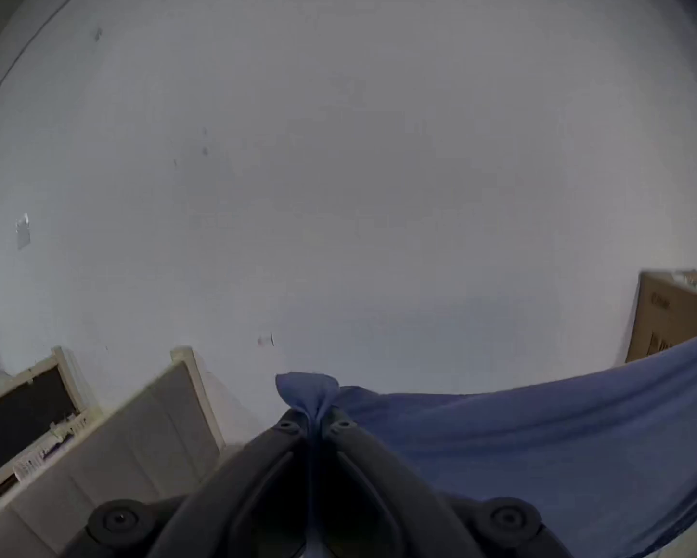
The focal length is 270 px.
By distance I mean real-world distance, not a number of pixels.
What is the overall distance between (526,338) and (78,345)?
1709 millimetres

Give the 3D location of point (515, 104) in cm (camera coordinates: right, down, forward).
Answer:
(44.4, -45.1, 54.0)

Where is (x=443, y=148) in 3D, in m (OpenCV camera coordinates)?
(0.229, -0.307, 0.584)

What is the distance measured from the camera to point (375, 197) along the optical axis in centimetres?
61.9

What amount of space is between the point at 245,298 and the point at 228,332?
119 millimetres

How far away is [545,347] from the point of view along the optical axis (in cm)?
65.7

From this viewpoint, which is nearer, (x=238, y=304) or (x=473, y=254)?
(x=473, y=254)

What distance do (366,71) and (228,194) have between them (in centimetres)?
46.9

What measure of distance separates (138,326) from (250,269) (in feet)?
1.626

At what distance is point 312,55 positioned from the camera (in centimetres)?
55.3

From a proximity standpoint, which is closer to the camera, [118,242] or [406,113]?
[406,113]

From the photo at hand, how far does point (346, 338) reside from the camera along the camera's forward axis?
0.689 meters

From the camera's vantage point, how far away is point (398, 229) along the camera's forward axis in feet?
2.065

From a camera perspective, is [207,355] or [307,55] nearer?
[307,55]

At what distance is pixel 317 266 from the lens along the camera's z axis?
659 mm

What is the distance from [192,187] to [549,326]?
41.90 inches

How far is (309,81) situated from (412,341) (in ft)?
2.322

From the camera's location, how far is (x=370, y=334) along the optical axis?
683 mm

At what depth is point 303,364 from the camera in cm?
71.2

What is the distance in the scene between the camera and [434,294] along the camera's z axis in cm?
65.2

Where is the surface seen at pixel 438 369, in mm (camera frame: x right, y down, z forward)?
(246, 238, 689)
